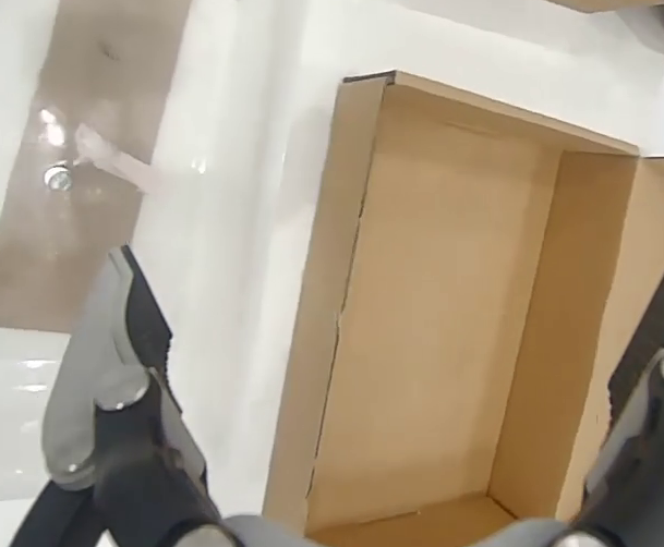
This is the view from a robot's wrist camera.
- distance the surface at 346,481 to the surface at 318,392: 12.8 centimetres
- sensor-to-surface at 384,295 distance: 36.5 centimetres
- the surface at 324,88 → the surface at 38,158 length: 16.1 centimetres
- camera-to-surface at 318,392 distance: 29.8 centimetres
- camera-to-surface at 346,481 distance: 39.3 centimetres
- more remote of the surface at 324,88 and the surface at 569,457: The surface at 569,457
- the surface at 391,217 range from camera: 35.0 centimetres
